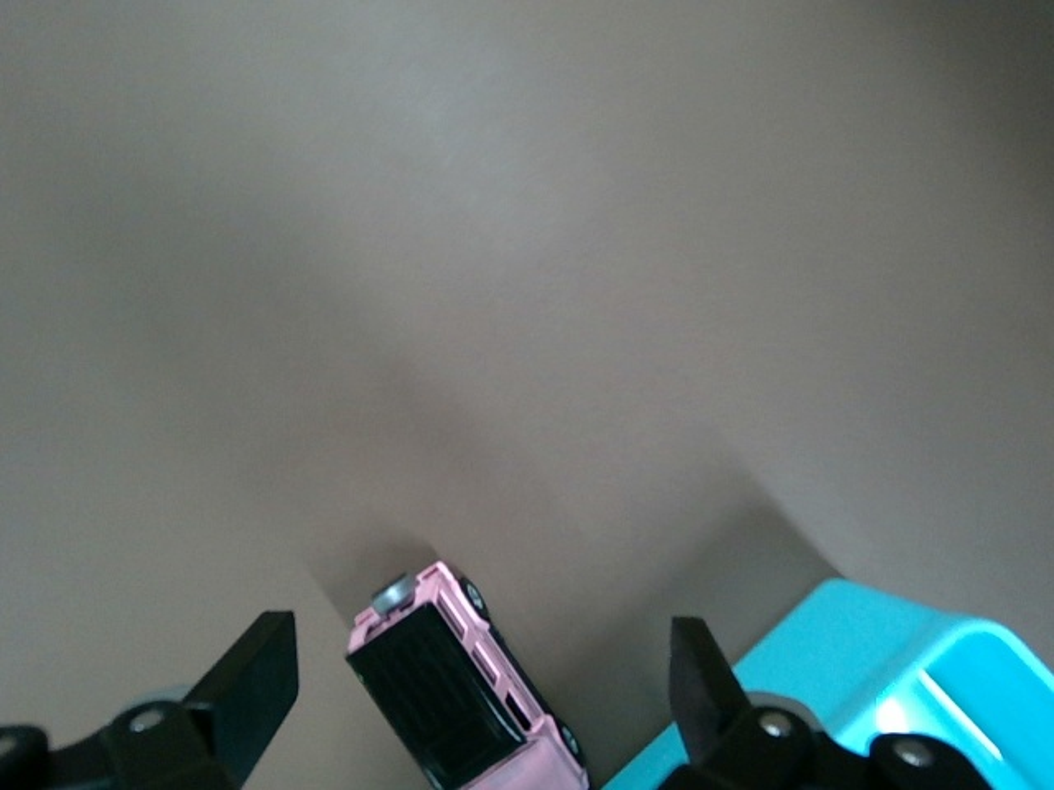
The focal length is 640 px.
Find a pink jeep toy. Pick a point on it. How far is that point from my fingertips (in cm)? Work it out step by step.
Where the fingertips would meet: at (488, 629), depth ≈ 16.4 cm
Pink jeep toy: at (437, 667), depth ≈ 26.2 cm
Forward = object depth - fingertip depth = 26.2 - 16.4 = 9.8 cm
Right of the fingertips ≈ -2.8 cm
Down from the fingertips ≈ 5.2 cm
Distance = √(forward² + right² + down²) = √(9.8² + (-2.8)² + 5.2²) = 11.4 cm
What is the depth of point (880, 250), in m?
0.305
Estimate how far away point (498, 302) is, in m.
0.305
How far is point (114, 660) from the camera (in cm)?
30.2
